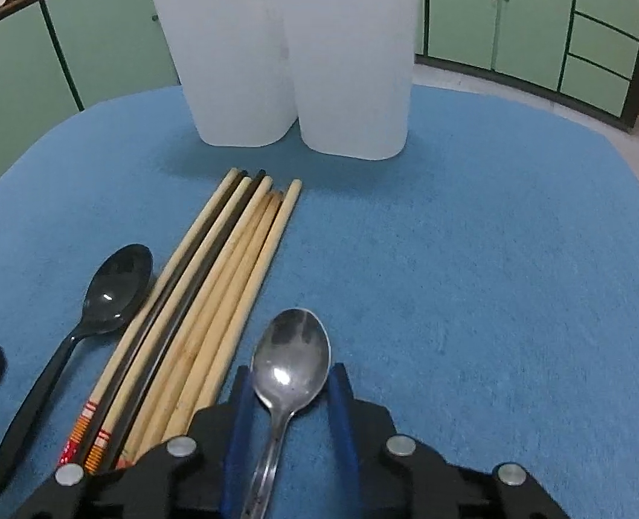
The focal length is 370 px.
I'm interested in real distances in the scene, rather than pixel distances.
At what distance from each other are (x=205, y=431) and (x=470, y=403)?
0.292 ft

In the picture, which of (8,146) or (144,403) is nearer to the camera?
(144,403)

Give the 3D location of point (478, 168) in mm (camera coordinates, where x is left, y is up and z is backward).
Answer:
(-96, 56, -206)

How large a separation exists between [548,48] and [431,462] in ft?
6.495

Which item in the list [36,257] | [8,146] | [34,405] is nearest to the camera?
[34,405]

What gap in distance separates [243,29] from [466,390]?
20.0cm

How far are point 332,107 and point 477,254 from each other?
11.1cm

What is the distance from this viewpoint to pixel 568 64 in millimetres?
1313

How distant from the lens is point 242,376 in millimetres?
114

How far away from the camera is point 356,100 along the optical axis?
0.187 metres

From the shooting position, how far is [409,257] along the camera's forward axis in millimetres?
161

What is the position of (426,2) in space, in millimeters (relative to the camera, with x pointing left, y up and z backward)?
(-557, 1297, -1476)

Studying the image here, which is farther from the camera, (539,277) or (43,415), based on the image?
(539,277)

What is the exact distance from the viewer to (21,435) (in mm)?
98

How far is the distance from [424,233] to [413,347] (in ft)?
0.200

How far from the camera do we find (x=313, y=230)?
0.577 ft

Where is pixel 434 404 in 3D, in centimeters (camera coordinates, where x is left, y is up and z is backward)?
(-4.1, -4.9, -11.7)

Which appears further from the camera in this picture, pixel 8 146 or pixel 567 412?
pixel 8 146

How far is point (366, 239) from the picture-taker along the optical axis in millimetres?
170

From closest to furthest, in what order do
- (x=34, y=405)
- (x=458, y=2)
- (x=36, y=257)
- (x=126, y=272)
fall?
(x=34, y=405) → (x=126, y=272) → (x=36, y=257) → (x=458, y=2)

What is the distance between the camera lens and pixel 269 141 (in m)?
0.230

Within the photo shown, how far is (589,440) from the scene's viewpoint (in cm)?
9.9

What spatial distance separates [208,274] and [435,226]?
0.108 m
